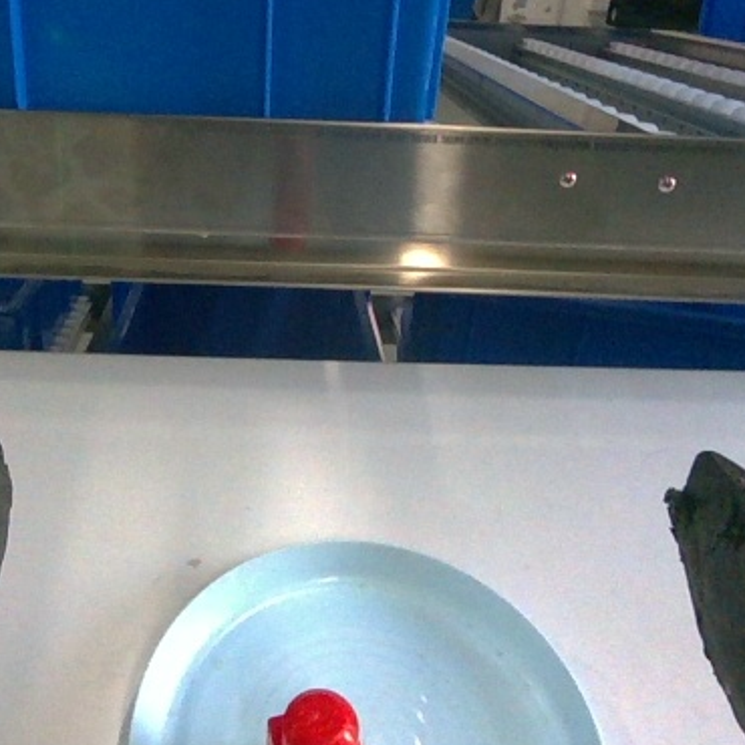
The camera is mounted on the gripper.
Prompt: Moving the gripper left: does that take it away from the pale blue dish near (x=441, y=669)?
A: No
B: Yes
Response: B

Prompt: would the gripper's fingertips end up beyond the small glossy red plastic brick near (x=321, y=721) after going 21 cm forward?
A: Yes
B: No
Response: A

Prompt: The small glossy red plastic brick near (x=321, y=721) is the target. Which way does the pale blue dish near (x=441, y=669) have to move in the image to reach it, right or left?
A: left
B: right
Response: A

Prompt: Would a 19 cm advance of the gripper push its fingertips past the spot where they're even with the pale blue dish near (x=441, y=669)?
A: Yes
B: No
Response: A

